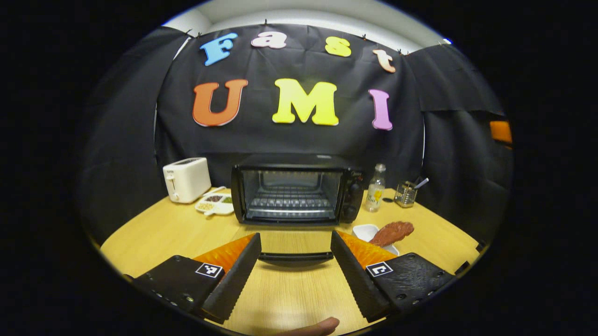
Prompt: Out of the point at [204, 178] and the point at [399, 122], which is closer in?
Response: The point at [204, 178].

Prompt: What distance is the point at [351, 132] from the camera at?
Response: 68.9 cm.

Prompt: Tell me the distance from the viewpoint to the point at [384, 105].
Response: 66.7 cm.

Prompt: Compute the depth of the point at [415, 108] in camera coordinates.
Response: 69.3 cm.

